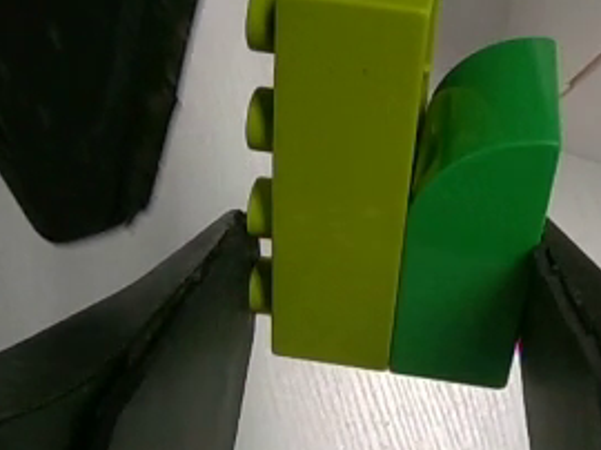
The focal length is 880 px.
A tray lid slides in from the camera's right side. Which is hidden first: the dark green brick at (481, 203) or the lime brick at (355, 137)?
the dark green brick
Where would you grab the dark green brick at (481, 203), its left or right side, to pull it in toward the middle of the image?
left
